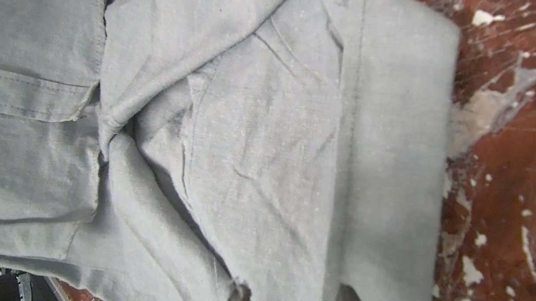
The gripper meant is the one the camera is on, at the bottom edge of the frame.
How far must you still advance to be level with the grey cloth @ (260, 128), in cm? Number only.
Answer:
7.5
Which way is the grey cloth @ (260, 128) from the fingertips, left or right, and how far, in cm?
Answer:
1.3 to the left
